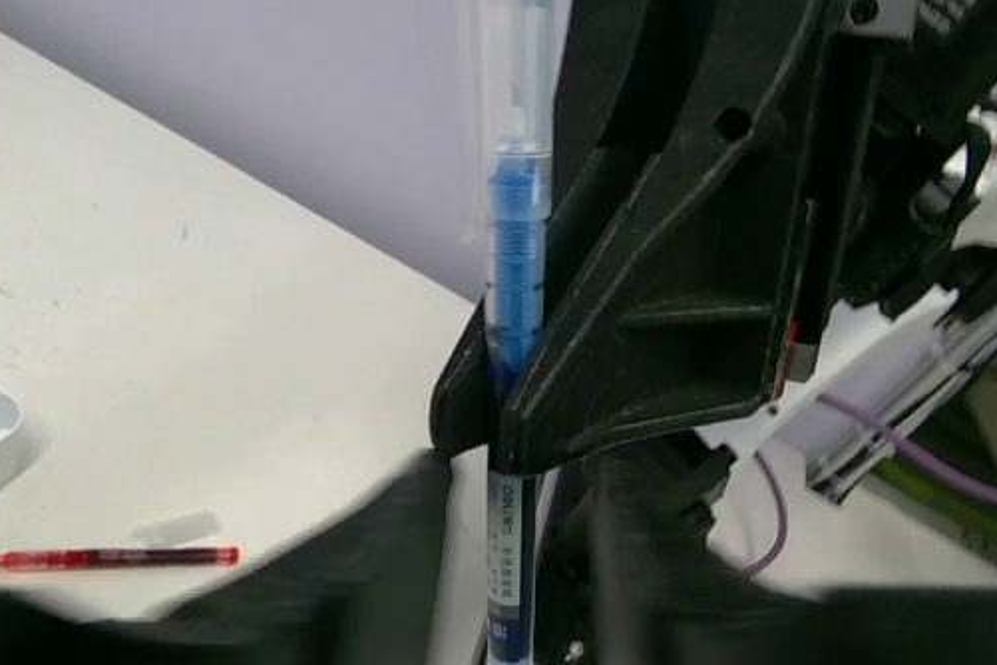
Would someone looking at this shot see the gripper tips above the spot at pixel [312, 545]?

yes

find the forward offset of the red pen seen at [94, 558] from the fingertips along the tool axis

around 10 centimetres

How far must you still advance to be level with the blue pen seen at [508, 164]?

around 3 centimetres

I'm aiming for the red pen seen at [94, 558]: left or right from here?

left

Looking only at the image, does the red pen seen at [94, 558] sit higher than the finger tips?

no

